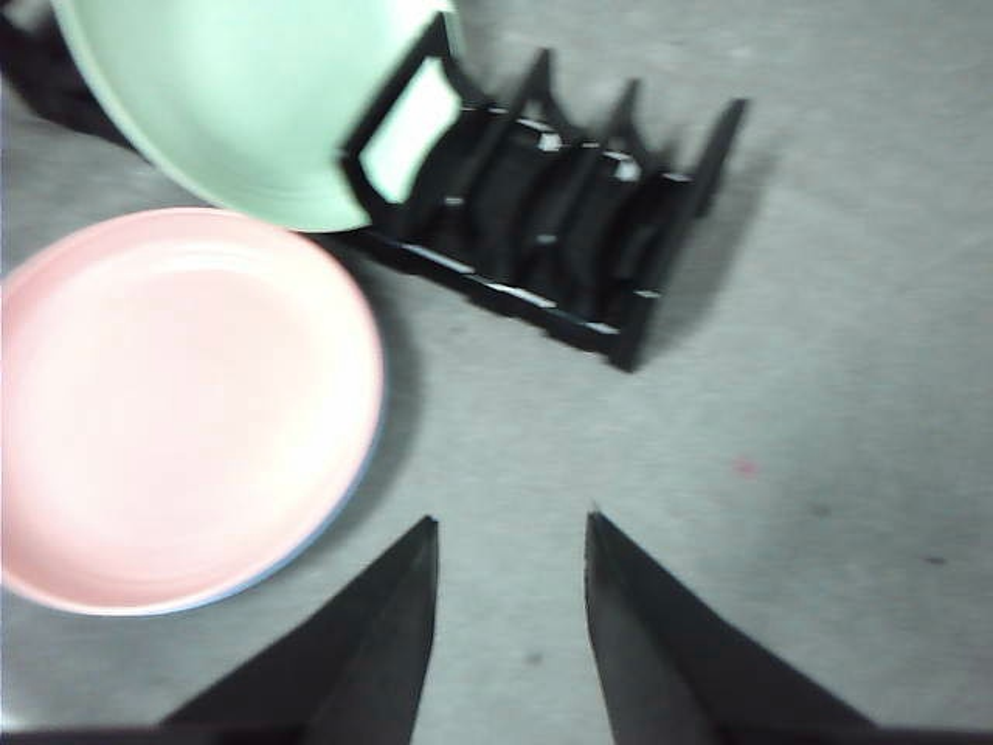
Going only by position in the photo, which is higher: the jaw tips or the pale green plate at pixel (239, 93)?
The pale green plate at pixel (239, 93).
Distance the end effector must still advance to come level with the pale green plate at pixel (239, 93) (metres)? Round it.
0.27 m.
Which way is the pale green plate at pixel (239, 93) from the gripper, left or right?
Left.
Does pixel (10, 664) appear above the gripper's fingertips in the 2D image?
No.
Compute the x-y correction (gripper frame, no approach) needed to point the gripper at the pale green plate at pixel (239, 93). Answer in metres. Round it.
Left: 0.13 m and up: 0.07 m.
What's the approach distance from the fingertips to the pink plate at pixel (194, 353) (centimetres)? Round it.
24 cm.
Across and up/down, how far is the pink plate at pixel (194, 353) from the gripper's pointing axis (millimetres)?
Left: 163 mm and down: 51 mm.
